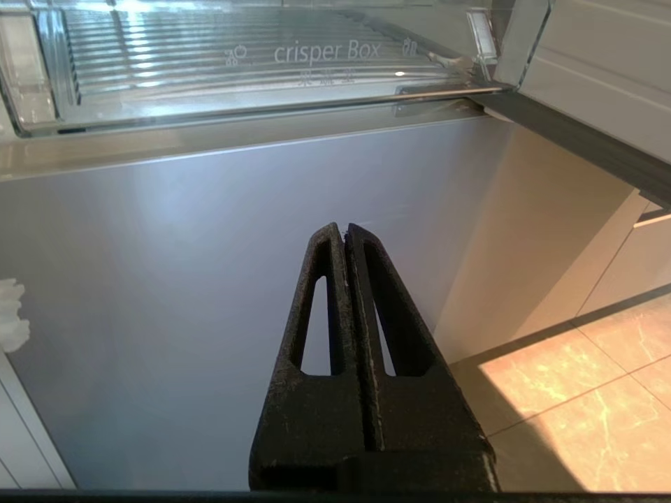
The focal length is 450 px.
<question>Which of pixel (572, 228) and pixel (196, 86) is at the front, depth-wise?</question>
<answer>pixel (196, 86)</answer>
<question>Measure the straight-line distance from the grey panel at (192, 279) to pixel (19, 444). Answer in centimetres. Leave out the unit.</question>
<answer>42.7</answer>
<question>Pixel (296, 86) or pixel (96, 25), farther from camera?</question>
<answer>pixel (296, 86)</answer>
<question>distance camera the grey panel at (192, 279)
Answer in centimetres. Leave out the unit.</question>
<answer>48.5</answer>
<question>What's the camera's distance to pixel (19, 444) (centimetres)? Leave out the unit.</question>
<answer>63.2</answer>
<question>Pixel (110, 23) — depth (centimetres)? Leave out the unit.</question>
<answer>37.6</answer>
